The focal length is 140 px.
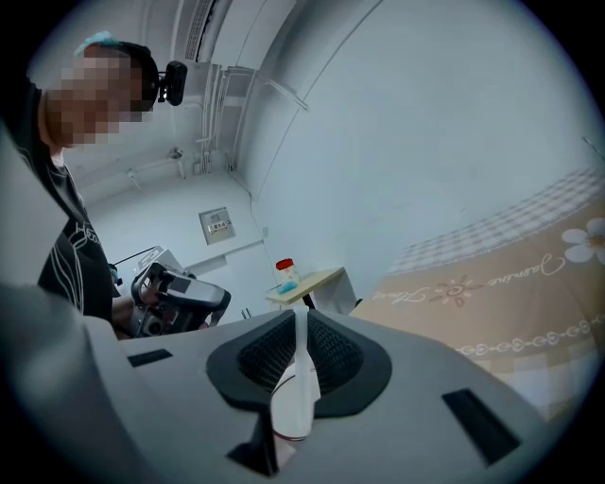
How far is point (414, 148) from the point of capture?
1.838 ft

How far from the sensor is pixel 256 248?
2265 millimetres

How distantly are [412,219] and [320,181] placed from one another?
0.75 metres

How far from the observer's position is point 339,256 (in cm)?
124.1

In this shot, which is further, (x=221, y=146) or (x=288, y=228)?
(x=221, y=146)

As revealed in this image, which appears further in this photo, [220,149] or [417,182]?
[220,149]

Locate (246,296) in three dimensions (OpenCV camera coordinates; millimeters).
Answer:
(-858, 852, 2007)

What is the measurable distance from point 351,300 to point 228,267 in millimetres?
1758

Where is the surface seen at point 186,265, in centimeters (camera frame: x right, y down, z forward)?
(-164.4, 35.3, 168.8)

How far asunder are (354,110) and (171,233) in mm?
2590

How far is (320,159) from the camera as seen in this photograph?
1.06 metres

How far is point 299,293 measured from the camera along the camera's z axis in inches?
38.22

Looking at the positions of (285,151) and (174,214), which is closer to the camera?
(285,151)

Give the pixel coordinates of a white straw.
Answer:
(302, 342)

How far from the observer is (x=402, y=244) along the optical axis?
2.573 ft

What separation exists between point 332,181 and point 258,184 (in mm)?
1376

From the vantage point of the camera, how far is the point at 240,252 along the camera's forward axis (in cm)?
213.5

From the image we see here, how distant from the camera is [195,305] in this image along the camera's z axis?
0.14 metres
